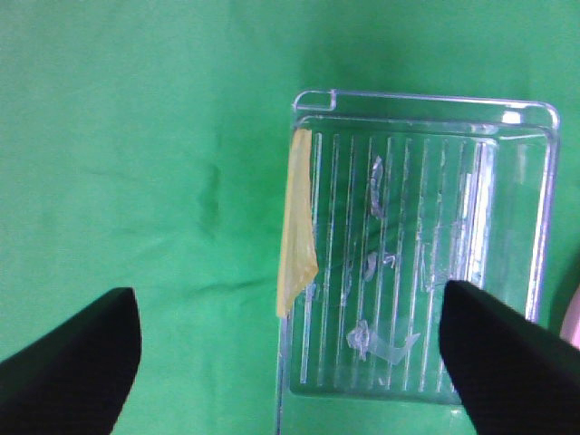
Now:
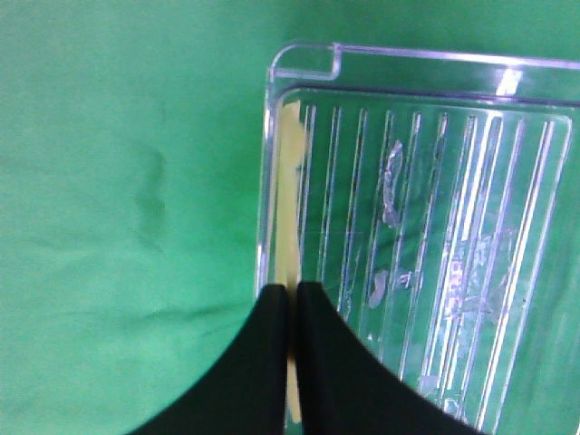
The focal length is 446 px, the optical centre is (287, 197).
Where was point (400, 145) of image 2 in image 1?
[380, 159]
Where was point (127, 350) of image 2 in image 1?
[185, 316]
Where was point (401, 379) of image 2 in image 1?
[393, 339]
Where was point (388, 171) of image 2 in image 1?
[373, 178]
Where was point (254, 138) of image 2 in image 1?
[282, 156]
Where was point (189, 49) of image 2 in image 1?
[239, 99]
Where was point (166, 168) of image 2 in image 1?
[220, 177]
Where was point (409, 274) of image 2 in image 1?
[393, 255]
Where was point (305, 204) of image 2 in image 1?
[316, 203]
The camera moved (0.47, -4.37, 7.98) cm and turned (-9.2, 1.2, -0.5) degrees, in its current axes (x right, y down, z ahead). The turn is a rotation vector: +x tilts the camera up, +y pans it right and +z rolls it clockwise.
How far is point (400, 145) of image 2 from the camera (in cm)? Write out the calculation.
Match in image 1: (380, 159)
Lens distortion: small
Corrected for the turn = (380, 159) rotated by (9.2, -1.2, 0.5) degrees = (373, 86)
Parallax in y = 86 − 145 = -59 px
Pixels from centre = 86 − 197 = -111 px
Depth = (focal length × move down − pixels from centre × move ahead) ÷ parallax = (446 × (-4.37) − (-111) × 7.98) ÷ (-59) = (-1949.02 − (-885.78)) ÷ (-59) = -1063.24 ÷ (-59) = 18.0 cm
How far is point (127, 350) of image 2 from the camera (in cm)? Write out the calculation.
Match in image 1: (185, 316)
Lens distortion: small
Corrected for the turn = (185, 316) rotated by (9.2, -1.2, 0.5) degrees = (178, 241)
Parallax in y = 241 − 350 = -109 px
Pixels from centre = 241 − 197 = 44 px
Depth = (focal length × move down − pixels from centre × move ahead) ÷ parallax = (446 × (-4.37) − 44 × 7.98) ÷ (-109) = (-1949.02 − 351.12) ÷ (-109) = -2300.14 ÷ (-109) = 21.1 cm
